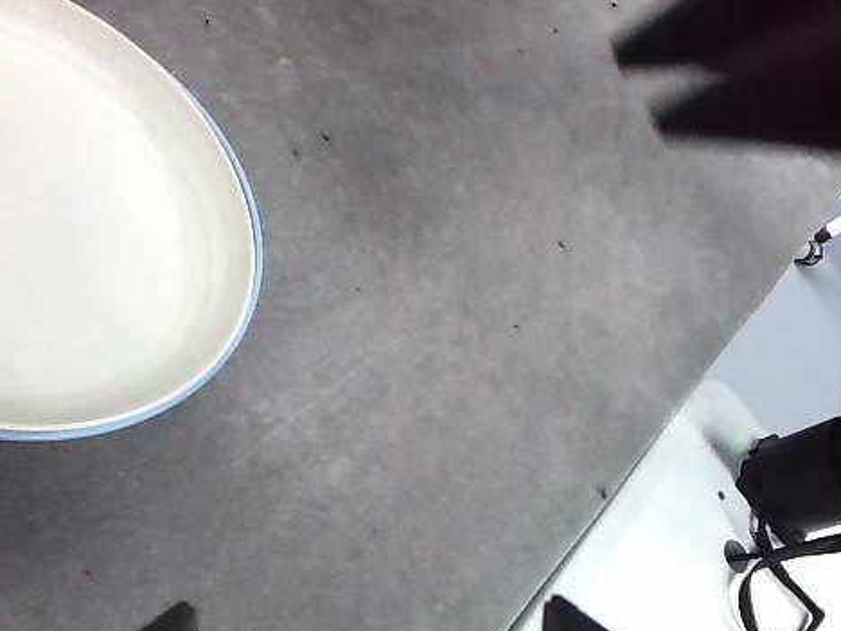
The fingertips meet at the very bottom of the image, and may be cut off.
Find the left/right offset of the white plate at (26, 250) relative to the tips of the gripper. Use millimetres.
Measured left/right from the fingertips, the white plate sits 138 millimeters left.

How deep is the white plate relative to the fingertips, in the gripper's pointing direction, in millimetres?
Counting only the direction the gripper points, the white plate is ahead of the jaw tips by 222 millimeters.

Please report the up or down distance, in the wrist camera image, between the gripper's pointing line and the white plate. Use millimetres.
The gripper-frame vertical offset from the gripper line to the white plate comes out to 23 millimeters up.

